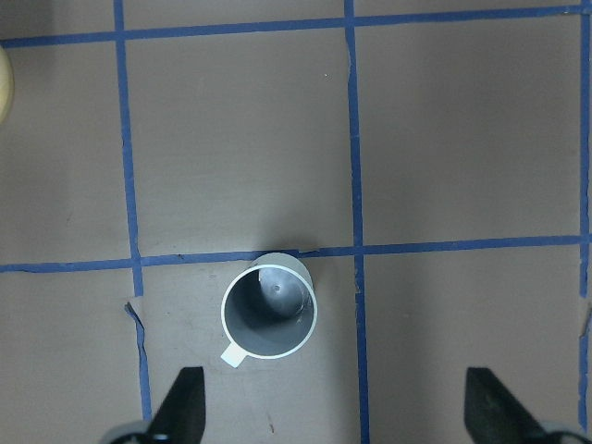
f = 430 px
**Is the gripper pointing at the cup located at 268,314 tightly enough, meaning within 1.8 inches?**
No

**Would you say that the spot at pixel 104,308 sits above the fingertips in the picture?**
Yes

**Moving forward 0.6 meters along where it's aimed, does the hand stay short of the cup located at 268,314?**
No

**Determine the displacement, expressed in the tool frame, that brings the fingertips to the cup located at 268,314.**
Left 1.8 inches, down 2.9 inches and forward 11.7 inches

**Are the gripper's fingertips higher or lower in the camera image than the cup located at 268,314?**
Lower

